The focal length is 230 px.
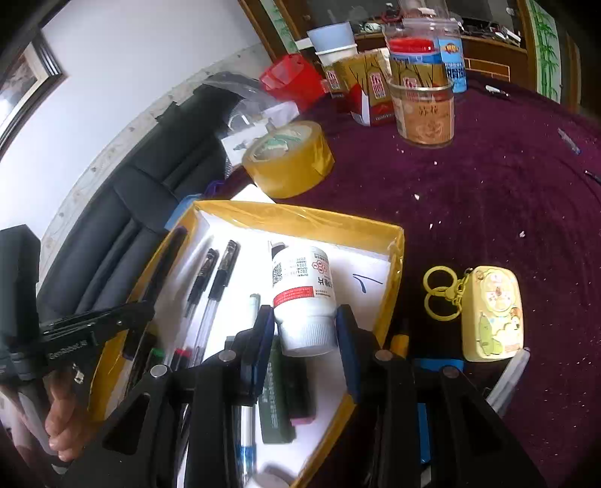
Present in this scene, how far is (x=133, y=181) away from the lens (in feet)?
2.567

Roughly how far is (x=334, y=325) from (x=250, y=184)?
24.0 cm

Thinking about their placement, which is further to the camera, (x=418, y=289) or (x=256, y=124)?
(x=256, y=124)

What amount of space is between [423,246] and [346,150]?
0.173 m

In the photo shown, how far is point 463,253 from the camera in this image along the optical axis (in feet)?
0.491

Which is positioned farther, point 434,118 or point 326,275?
point 434,118

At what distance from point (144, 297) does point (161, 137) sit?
1.031 m

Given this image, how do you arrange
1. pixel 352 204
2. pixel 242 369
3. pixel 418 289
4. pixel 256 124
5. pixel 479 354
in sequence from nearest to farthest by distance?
1. pixel 242 369
2. pixel 479 354
3. pixel 418 289
4. pixel 352 204
5. pixel 256 124

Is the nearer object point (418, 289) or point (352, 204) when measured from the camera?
point (418, 289)

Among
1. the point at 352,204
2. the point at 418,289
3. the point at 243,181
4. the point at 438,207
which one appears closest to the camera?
the point at 418,289

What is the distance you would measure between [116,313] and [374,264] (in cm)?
20.5

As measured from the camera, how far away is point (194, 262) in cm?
23.0

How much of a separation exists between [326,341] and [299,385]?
4.8cm

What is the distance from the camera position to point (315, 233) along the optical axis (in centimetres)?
18.2

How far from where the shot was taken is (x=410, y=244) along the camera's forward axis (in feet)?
0.566

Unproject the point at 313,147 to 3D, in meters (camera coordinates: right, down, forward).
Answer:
(0.013, -0.113, 0.230)

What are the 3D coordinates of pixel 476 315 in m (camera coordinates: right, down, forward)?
(0.102, 0.036, 0.103)

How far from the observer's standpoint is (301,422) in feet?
0.373

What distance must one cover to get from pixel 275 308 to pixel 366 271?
0.081 meters

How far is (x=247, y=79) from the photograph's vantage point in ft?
3.122

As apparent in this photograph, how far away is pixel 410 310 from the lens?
14.4cm

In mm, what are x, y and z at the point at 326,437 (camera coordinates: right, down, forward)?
(12, 86, 82)

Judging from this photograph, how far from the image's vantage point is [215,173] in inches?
39.24
